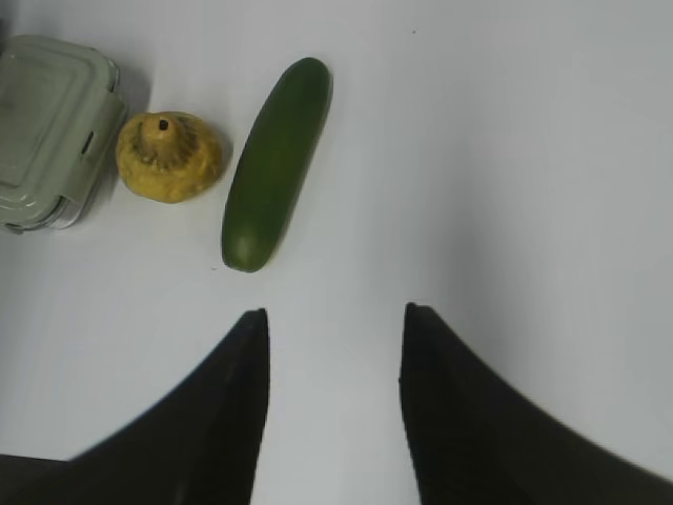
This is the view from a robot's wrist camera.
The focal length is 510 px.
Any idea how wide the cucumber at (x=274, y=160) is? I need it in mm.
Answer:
Somewhere near 50 millimeters.
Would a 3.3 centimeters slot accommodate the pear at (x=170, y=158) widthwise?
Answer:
nope
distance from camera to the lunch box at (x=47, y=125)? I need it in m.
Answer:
It's roughly 0.378 meters from the lens.
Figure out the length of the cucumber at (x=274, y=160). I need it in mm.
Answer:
Estimated 177 millimeters.
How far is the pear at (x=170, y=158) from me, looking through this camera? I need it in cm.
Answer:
Maybe 35.7 centimeters.
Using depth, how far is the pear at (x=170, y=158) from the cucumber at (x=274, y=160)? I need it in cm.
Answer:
They're about 7.2 centimeters apart.
